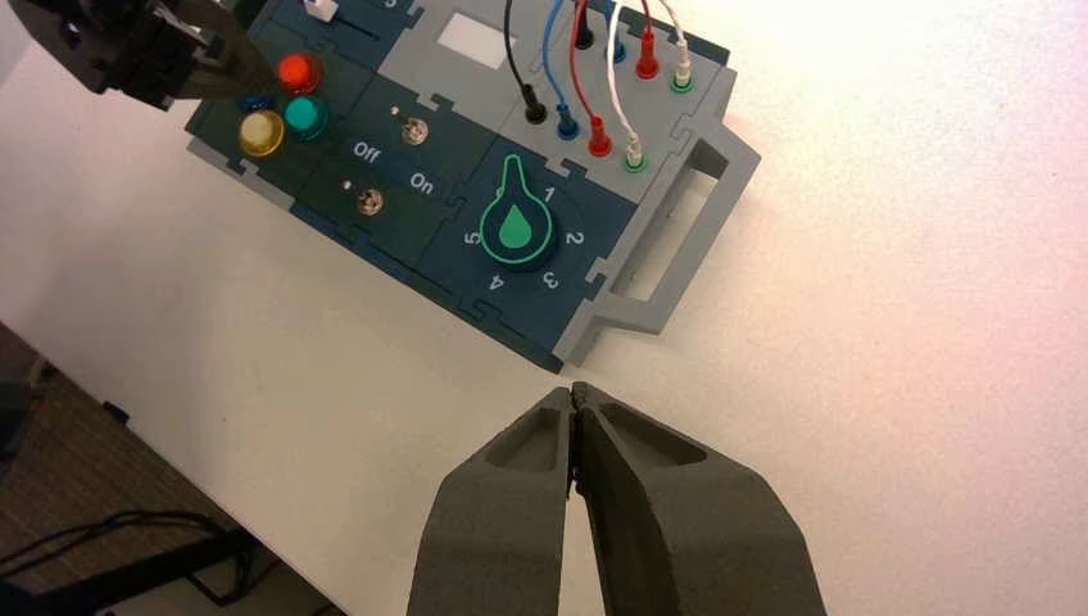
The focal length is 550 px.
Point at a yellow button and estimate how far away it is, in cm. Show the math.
Position in the image: (262, 125)
Endpoints: (261, 111), (261, 157)
Apparent size = 157 - 111 = 46 px
Actual size: about 3.0 cm
Depth = focal length * actual size / apparent size = 550 * 3.0 / 46 = 35.9 cm
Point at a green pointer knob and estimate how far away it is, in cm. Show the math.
Position in the image: (515, 221)
Endpoints: (479, 235), (541, 200)
Apparent size = sqrt((541 - 479)^2 + (235 - 200)^2) = 71 px
Actual size: about 3.9 cm
Depth = focal length * actual size / apparent size = 550 * 3.9 / 71 = 30.2 cm
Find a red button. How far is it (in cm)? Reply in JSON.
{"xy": [300, 67], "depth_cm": 36.2}
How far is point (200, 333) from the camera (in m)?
0.453
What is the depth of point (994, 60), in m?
0.377
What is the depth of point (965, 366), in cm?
34.9
